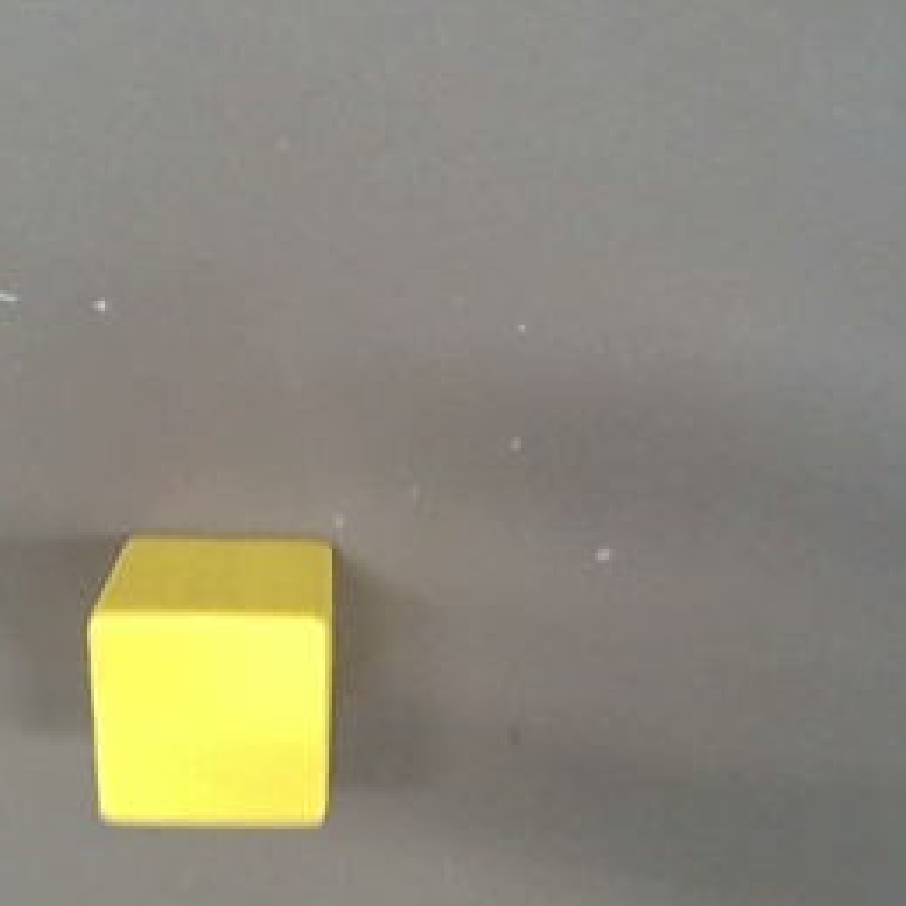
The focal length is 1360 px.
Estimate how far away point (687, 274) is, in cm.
30.4
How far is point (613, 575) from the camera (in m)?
0.33
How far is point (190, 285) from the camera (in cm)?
30.5
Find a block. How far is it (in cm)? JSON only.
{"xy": [215, 683], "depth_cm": 28.3}
